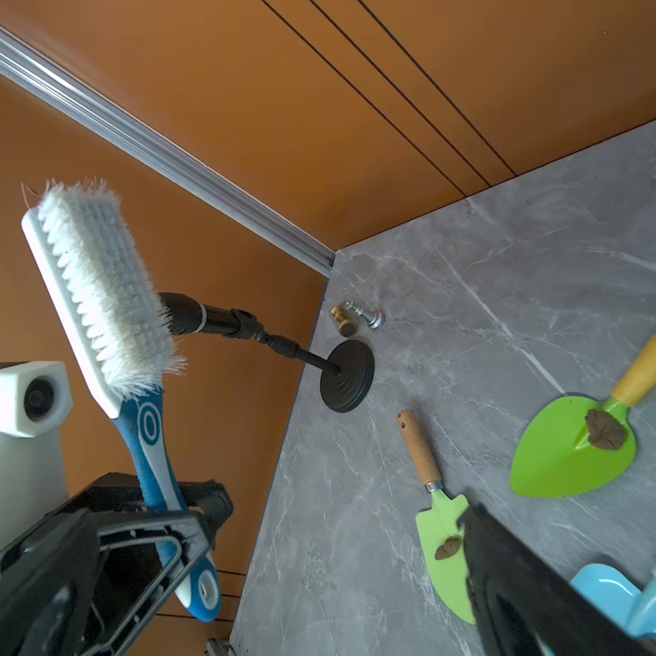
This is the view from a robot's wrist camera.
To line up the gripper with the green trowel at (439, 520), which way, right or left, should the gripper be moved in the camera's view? right
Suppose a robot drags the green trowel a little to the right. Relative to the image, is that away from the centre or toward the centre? away from the centre
